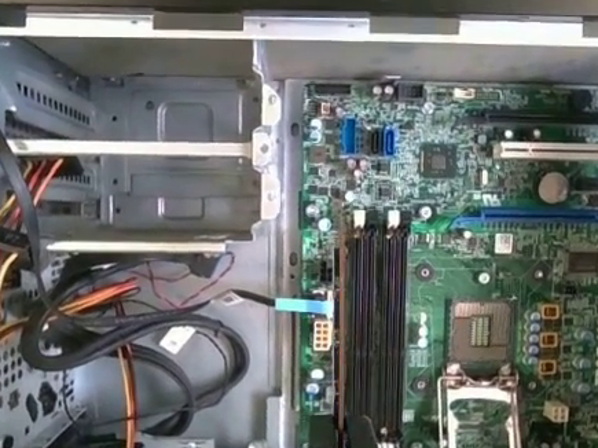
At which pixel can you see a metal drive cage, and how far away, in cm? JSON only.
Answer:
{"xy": [121, 149], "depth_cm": 21.2}

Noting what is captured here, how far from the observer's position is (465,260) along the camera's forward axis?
353mm

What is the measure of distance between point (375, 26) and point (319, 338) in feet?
0.671

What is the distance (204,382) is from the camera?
36.4 centimetres

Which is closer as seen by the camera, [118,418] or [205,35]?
[205,35]

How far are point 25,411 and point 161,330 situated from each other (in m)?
0.095

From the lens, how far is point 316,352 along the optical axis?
352 millimetres

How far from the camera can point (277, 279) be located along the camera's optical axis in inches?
14.30

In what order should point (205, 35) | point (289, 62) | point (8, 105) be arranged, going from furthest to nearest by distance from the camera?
point (289, 62) > point (8, 105) > point (205, 35)

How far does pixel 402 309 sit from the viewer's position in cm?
34.7

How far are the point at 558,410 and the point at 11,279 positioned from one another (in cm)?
34.1

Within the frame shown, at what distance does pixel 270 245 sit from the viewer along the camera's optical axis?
364 millimetres

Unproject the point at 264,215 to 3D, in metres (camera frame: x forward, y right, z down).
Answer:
(0.206, -0.013, -0.003)

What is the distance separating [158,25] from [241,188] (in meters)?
0.175

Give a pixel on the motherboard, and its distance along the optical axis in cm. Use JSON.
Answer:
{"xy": [518, 243], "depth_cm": 35.3}

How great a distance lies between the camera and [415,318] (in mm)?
353

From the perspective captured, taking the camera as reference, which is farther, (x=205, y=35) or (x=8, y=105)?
(x=8, y=105)

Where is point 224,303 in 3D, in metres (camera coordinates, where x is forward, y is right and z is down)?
(0.364, -0.050, 0.054)

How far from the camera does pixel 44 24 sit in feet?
0.644
